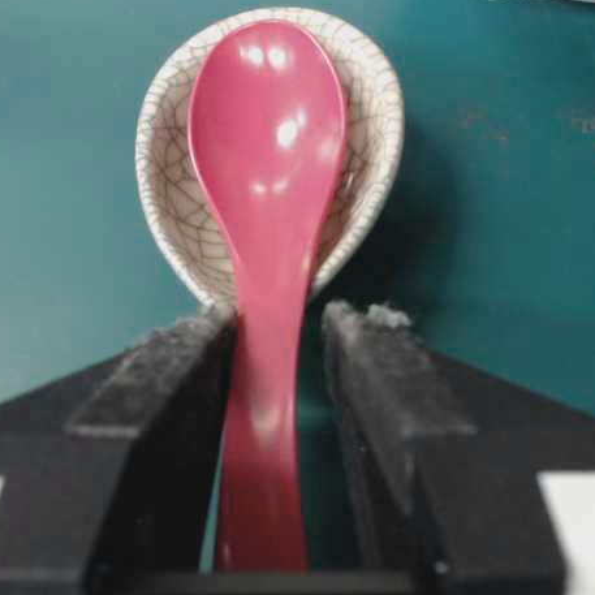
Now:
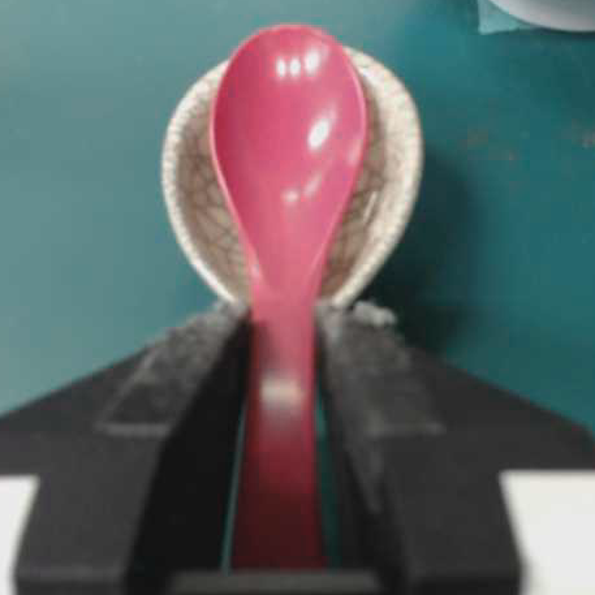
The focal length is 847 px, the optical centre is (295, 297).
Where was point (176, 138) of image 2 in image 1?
[152, 109]
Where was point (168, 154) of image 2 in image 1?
[143, 126]
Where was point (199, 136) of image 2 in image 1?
[177, 107]
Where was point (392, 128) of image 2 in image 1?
[375, 109]
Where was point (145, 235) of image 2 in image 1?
[123, 202]
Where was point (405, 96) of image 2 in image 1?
[391, 76]
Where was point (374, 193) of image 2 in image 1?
[352, 176]
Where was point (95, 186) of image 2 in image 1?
[78, 147]
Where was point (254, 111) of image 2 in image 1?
[234, 84]
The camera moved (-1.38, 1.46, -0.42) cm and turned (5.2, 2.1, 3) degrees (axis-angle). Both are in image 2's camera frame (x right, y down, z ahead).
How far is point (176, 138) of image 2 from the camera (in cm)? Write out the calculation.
Same point in image 1: (152, 109)
Lens distortion: small
Corrected for the turn = (152, 109) rotated by (-5.2, -2.1, -3) degrees = (115, 196)
Disparity in x = 115 - 176 = -61 px
Pixels from centre = 115 - 295 = -180 px
Depth = (focal length * move right - pixels from centre * move ahead) / disparity = (847 * (-1.38) - (-180) * (-0.42)) / (-61) = (-1168.86 - 75.6) / (-61) = -1244.46 / (-61) = 20.4 cm
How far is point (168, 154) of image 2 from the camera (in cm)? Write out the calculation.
Same point in image 1: (143, 126)
Lens distortion: small
Corrected for the turn = (143, 126) rotated by (-5.2, -2.1, -3) degrees = (106, 213)
Disparity in x = 106 - 168 = -62 px
Pixels from centre = 106 - 295 = -189 px
Depth = (focal length * move right - pixels from centre * move ahead) / disparity = (847 * (-1.38) - (-189) * (-0.42)) / (-62) = (-1168.86 - 79.38) / (-62) = -1248.24 / (-62) = 20.1 cm
